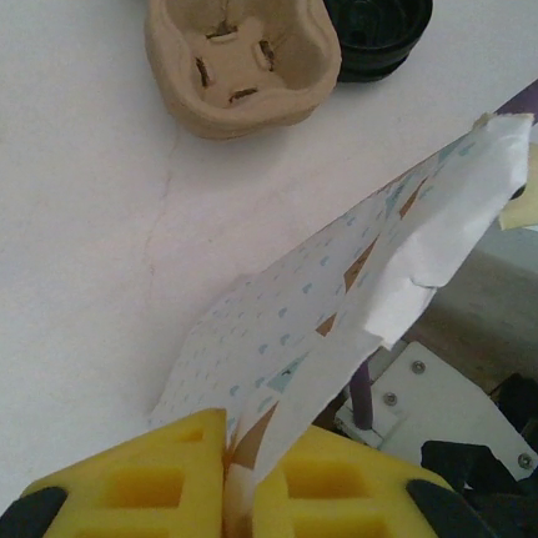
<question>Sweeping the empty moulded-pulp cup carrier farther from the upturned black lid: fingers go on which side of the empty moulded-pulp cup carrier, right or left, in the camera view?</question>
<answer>right</answer>
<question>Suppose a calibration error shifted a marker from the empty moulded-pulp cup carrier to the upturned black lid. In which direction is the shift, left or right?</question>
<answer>right</answer>
